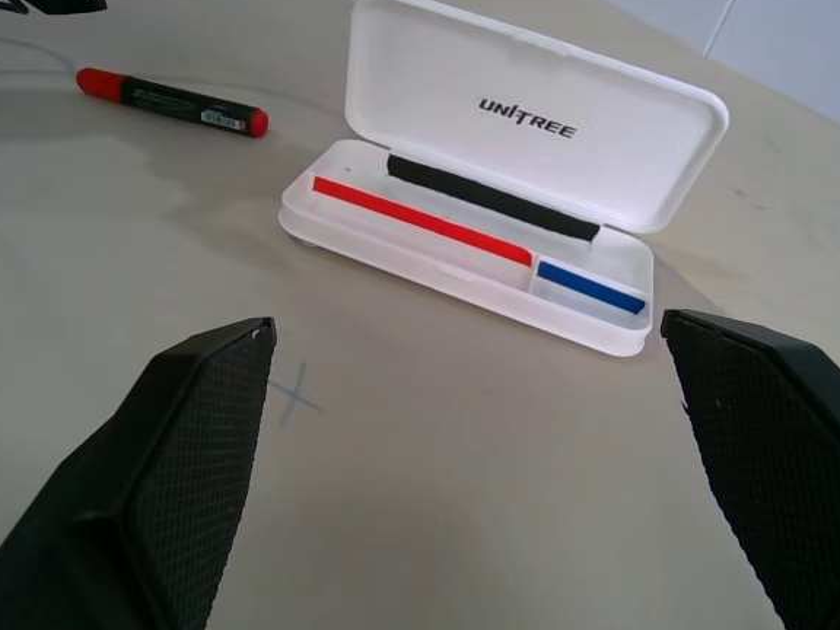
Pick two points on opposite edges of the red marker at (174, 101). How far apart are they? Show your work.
True size: about 12.4 cm
Edges: (78, 78), (267, 125)
Size in pixels = sqrt((267 - 78)^2 + (125 - 78)^2) = 195 px
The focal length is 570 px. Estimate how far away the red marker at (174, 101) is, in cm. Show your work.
Distance = focal length * true size / size in pixels = 570 * 12.4 / 195 = 36.2 cm
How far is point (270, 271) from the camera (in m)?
0.294
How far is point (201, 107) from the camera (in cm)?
36.0
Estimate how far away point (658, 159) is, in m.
0.288
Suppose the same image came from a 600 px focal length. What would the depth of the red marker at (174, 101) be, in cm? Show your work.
Distance = focal length * true size / size in pixels = 600 * 12.4 / 195 = 38.2 cm
